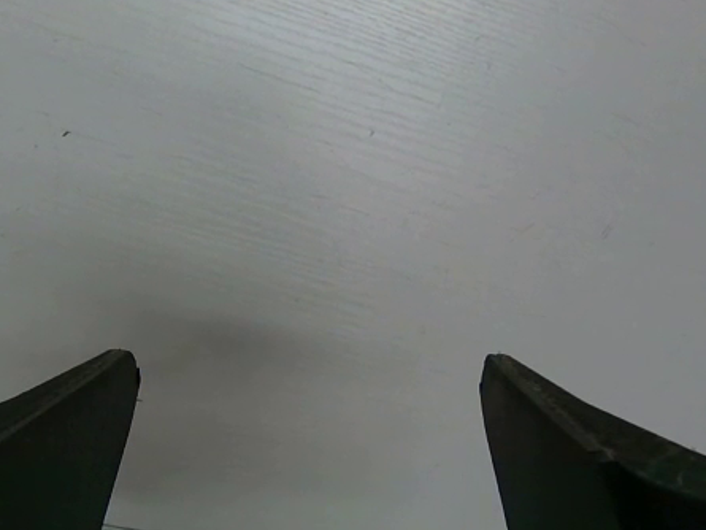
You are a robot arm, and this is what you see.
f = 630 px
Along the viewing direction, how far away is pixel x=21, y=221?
That's 24.7 cm.
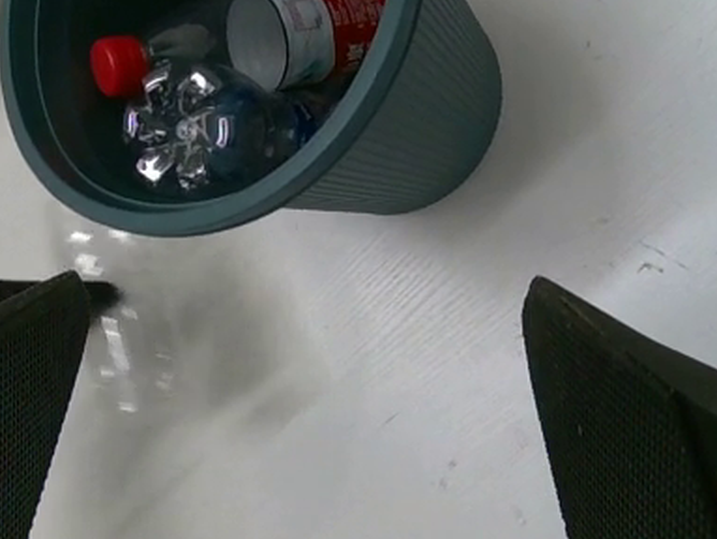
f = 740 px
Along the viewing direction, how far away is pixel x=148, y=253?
That's 62.4 cm.
